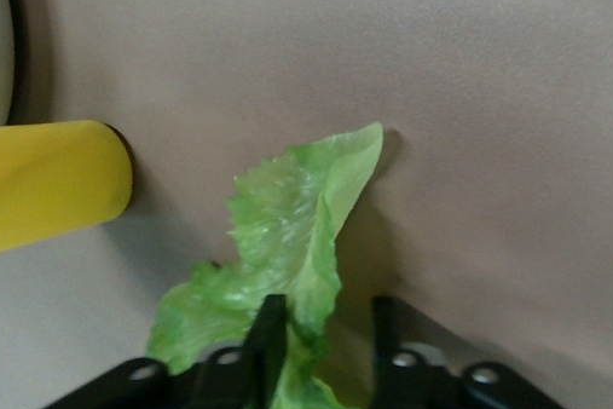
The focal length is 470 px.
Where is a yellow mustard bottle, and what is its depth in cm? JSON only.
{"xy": [58, 177], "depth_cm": 17.8}
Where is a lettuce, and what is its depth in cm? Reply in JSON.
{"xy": [291, 206], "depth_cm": 15.5}
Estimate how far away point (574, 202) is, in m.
0.125
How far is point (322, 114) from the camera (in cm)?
15.7
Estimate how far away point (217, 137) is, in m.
0.180
